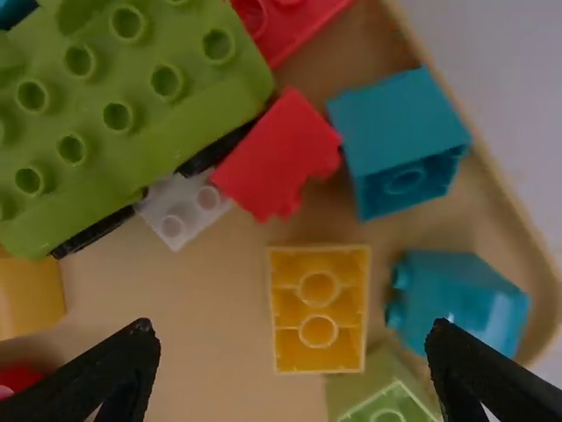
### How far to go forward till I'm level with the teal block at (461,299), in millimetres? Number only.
16

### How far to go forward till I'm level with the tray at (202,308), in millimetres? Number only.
38

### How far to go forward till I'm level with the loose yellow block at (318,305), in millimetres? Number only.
19

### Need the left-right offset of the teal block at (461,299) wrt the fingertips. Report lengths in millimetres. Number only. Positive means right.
55

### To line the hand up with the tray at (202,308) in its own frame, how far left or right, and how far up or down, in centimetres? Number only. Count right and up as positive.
-4, -2

